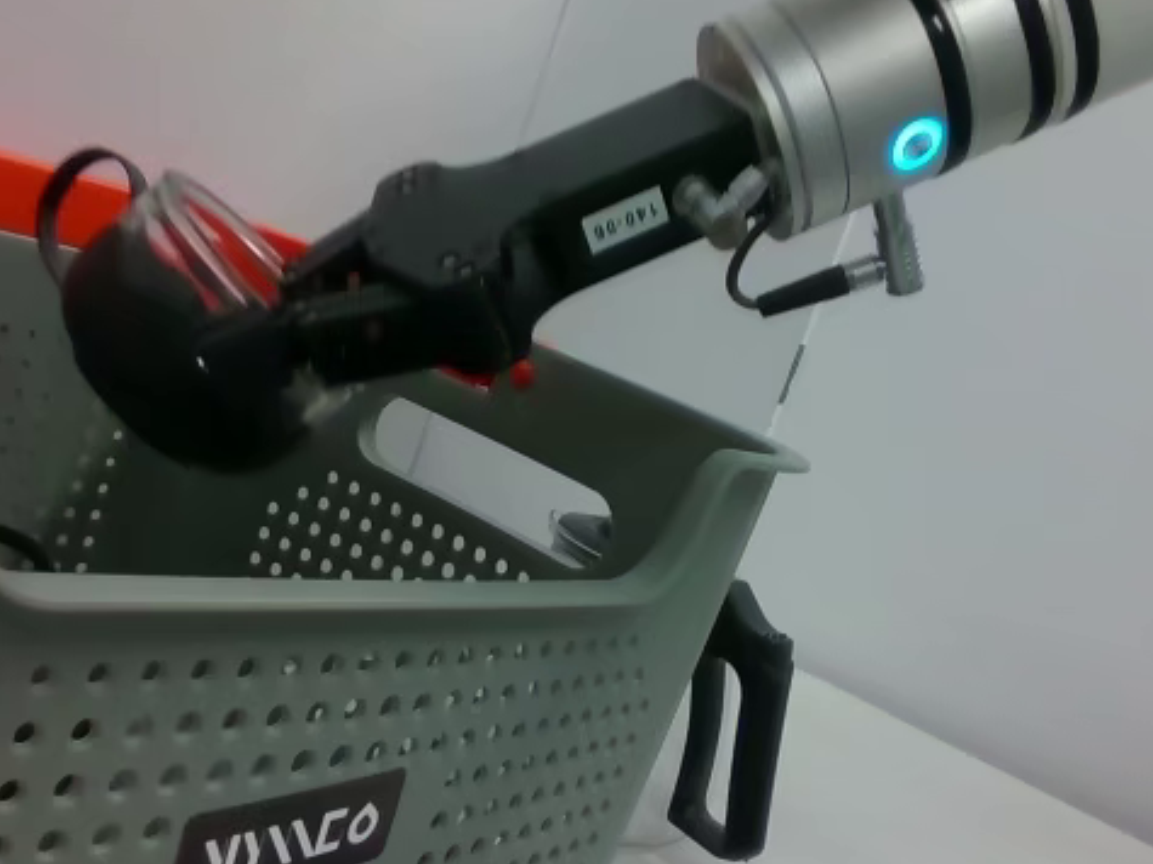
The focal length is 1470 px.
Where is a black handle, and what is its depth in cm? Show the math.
Position in the image: (748, 644)
Opposite edges: (712, 852), (756, 604)
Size in pixels = √((756 - 712)² + (852 - 604)²) = 252 px
Actual size ≈ 10.0 cm
Depth = focal length · actual size / size in pixels = 1470 · 10.0 / 252 = 58.3 cm
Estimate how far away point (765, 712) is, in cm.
57.7
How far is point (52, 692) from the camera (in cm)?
23.4
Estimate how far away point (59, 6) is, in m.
0.473
